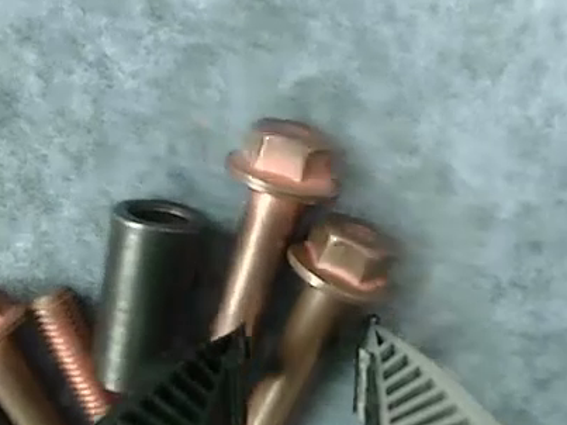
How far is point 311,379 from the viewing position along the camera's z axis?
4.90 inches

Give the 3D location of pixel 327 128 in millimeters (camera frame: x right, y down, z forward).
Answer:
(8, -15, 118)

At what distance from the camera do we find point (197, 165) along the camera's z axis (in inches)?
4.82

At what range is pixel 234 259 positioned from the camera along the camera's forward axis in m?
0.12

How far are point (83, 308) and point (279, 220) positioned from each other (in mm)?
50

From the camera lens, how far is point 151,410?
0.10 metres

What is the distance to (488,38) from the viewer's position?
111mm

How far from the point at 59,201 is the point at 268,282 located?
0.04 meters

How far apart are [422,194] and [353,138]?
1.7 cm

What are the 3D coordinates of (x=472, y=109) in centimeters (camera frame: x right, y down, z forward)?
(3.3, -1.8, 11.4)

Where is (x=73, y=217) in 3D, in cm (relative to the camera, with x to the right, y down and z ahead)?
(-4.2, 0.1, 12.8)

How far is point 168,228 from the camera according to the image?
0.368 ft

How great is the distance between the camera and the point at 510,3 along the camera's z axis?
0.359 ft

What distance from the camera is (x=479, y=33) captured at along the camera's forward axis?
4.37 inches

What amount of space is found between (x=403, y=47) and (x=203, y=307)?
6.3 centimetres

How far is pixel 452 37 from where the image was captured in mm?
112

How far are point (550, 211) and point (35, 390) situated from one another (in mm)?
109
